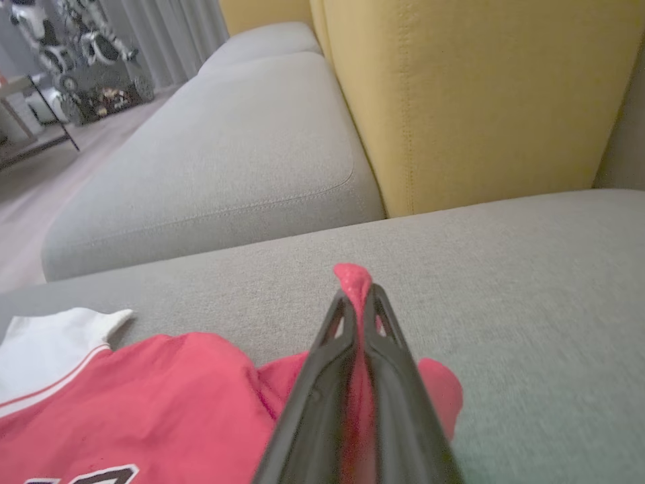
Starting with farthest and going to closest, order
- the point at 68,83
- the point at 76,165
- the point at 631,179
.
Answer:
the point at 68,83 → the point at 76,165 → the point at 631,179

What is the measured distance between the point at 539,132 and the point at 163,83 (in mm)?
3681

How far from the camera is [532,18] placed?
12.67 inches

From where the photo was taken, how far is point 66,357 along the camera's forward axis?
27.1cm

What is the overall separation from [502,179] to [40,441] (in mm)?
516

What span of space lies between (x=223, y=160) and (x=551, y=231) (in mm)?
494

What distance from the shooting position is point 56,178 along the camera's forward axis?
74.57 inches

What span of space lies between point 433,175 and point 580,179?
0.220 m

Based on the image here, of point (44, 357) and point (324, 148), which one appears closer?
point (44, 357)

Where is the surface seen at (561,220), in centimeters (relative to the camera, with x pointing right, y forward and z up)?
(22.6, 29.2, 2.2)

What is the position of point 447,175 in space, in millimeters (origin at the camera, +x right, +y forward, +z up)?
(164, 430, 87)

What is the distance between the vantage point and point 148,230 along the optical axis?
520 millimetres

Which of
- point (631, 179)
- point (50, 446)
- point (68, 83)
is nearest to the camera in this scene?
point (50, 446)

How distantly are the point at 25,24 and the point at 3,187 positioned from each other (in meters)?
1.627

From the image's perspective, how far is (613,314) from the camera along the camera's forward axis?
0.640ft

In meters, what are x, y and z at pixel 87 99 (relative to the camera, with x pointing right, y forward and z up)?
(-1.802, 2.775, 1.096)

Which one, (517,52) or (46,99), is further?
(46,99)

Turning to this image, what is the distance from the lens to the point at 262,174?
536 millimetres

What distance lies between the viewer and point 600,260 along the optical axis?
9.29 inches

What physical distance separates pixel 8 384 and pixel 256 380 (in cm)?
22.7

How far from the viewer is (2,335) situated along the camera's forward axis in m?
0.321

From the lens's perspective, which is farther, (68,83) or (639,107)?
(68,83)

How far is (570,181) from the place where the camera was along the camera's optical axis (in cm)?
44.0
